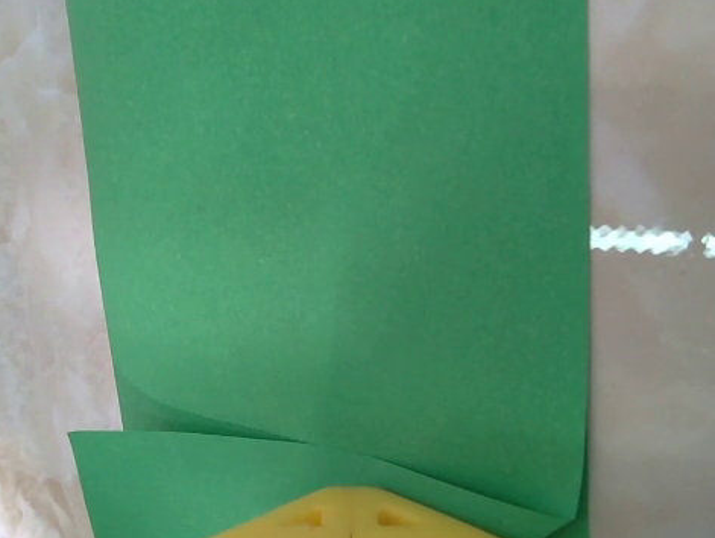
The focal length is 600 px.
The distance between the lens and the paper at <336, 195> is 8.5 cm.
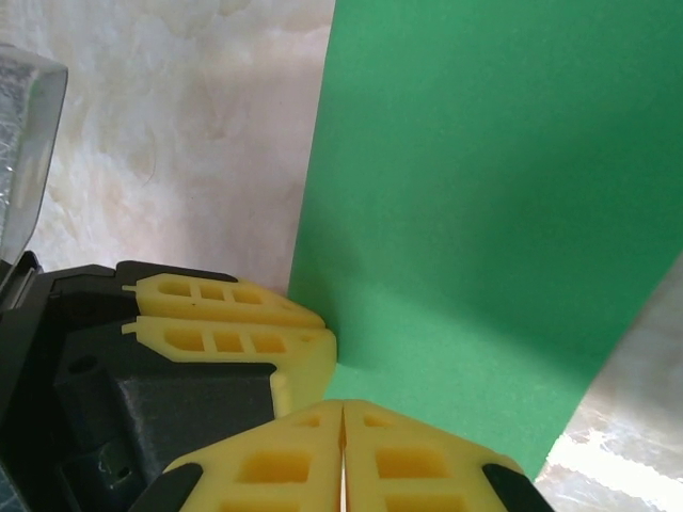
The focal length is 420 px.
The distance between the lens and the sheet at <480, 192> is 10.6 cm.
